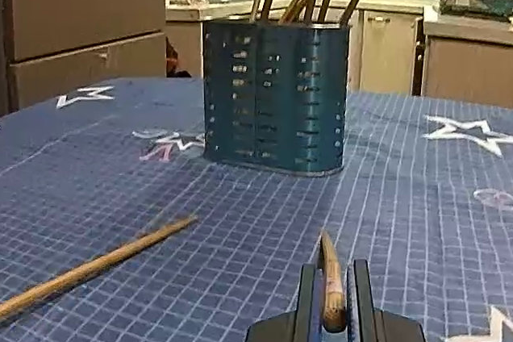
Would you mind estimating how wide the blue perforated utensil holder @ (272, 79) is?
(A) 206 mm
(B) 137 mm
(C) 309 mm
B
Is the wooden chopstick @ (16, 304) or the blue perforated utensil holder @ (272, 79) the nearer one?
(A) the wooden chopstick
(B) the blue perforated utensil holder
A
